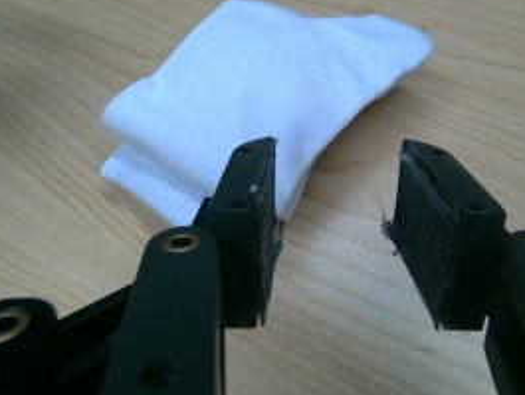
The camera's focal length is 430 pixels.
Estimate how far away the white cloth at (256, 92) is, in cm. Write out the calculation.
Physical size ≈ 10.3 cm
Edge pixels: (157, 209), (321, 18)
Apparent size = √((321 - 157)² + (209 - 18)²) = 252 px
Distance = focal length · physical size / apparent size = 430 · 10.3 / 252 = 17.6 cm
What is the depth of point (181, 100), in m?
0.164
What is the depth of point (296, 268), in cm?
15.6
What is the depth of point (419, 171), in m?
0.093
